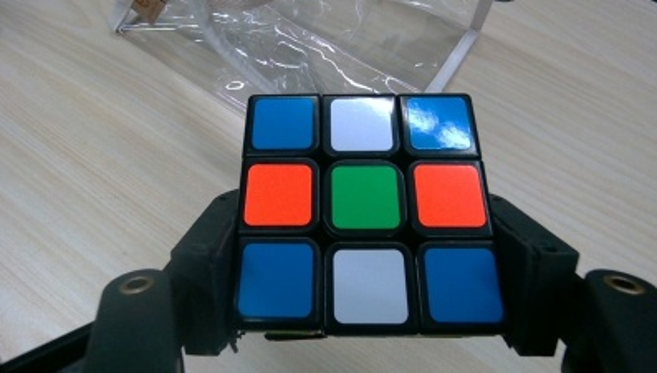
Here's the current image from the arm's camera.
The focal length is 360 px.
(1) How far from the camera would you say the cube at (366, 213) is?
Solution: 83 mm
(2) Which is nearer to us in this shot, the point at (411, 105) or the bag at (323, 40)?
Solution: the point at (411, 105)
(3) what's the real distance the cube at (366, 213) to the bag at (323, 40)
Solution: 248 mm
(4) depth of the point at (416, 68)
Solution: 294 mm
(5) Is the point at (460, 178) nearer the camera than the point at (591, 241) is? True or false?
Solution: true
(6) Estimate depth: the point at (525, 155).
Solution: 268 mm
